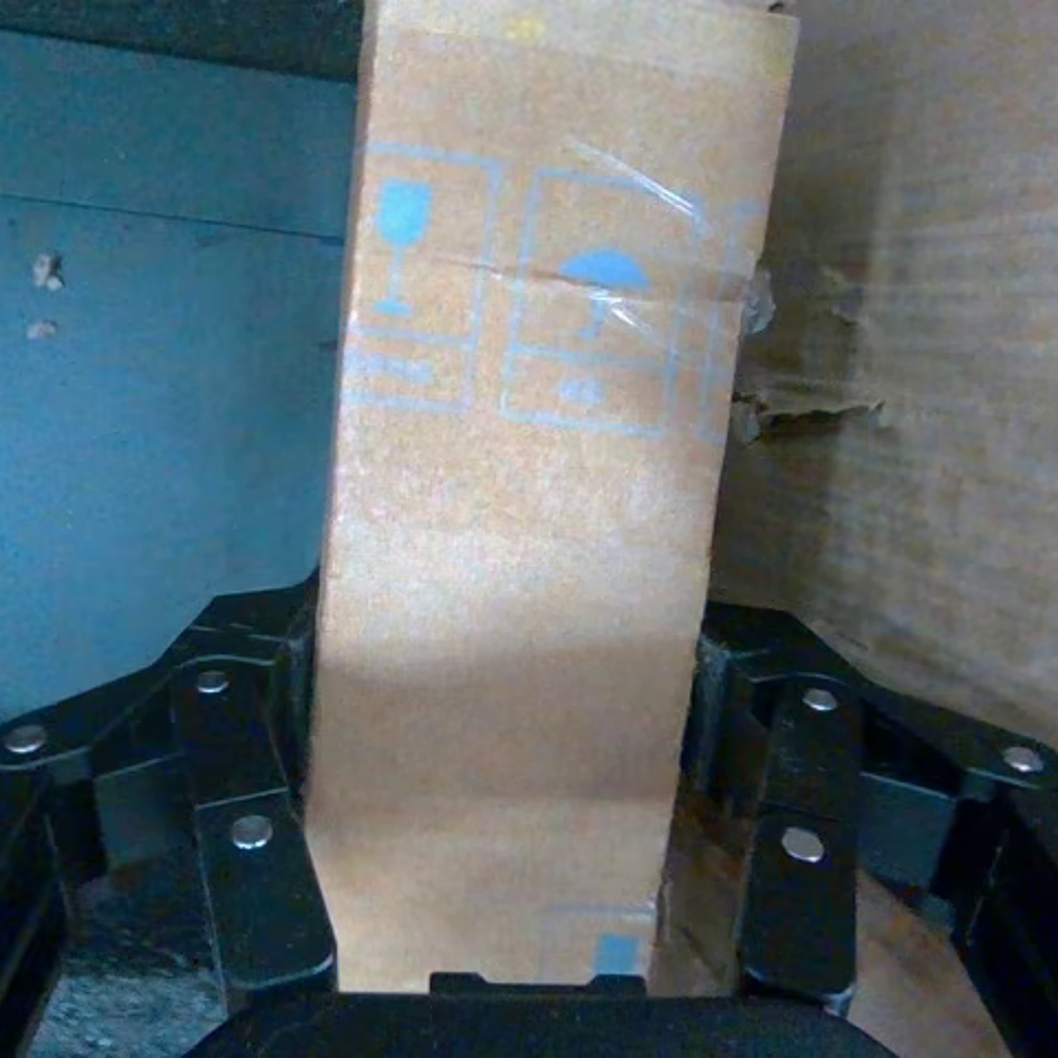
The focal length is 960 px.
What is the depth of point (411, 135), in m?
0.113
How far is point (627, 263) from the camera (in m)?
0.118
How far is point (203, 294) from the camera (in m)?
0.276
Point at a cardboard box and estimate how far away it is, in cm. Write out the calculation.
Position in the image: (567, 144)
Edges: (333, 479), (711, 509)
Span in pixels = √((711 − 333)² + (509 − 479)²) = 379 px
Real span ≈ 4.9 cm
Depth = focal length × real span / span in pixels = 960 × 4.9 / 379 = 12.4 cm
